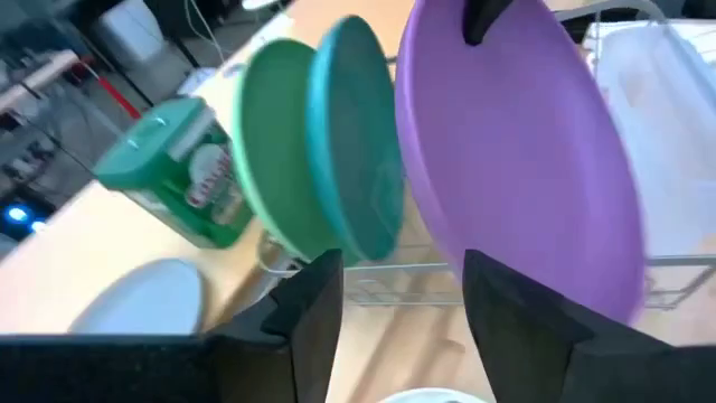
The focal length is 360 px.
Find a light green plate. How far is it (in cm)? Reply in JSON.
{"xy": [270, 108], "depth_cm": 32.3}
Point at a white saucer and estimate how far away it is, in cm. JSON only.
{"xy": [150, 303], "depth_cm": 56.7}
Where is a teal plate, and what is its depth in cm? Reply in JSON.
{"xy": [354, 68], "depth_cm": 35.0}
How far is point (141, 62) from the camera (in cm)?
344.5
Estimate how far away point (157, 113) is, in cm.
55.7
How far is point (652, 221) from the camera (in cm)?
37.3
